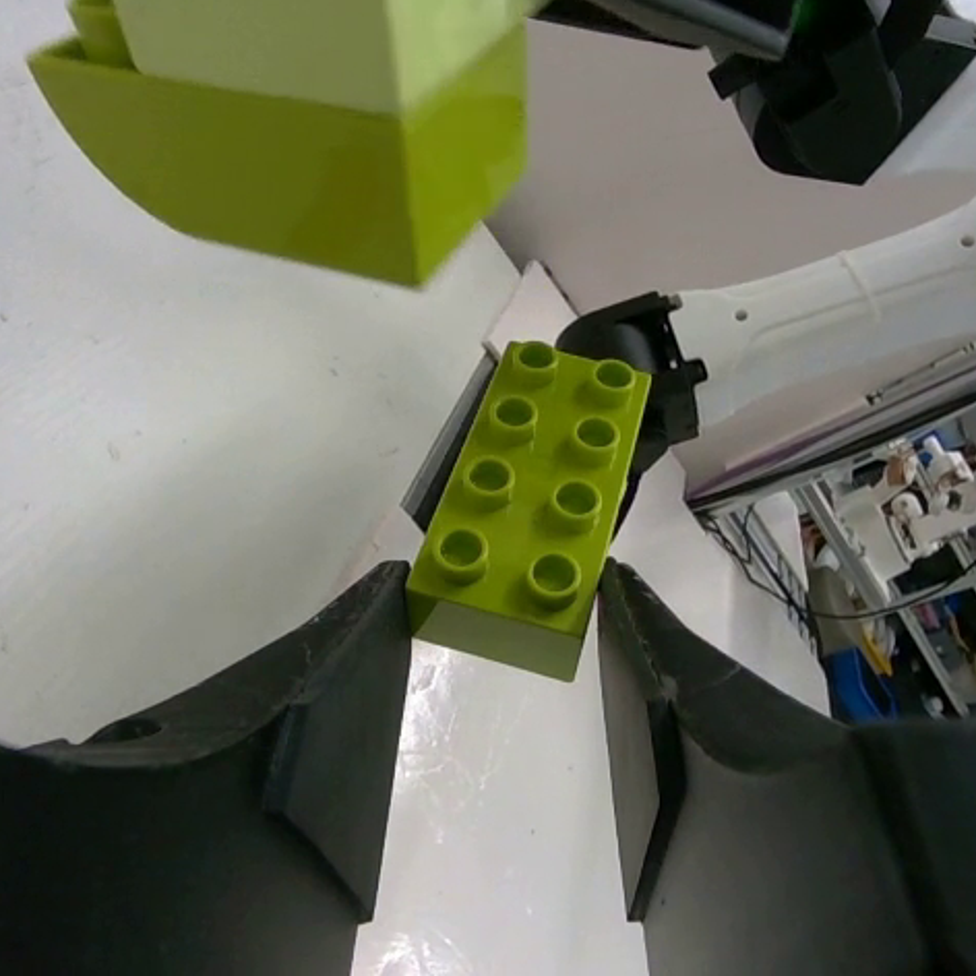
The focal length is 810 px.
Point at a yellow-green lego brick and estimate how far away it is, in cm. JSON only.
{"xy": [371, 46], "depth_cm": 7.5}
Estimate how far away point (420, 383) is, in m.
0.500
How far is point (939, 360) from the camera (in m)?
0.712
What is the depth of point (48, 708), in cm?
24.7
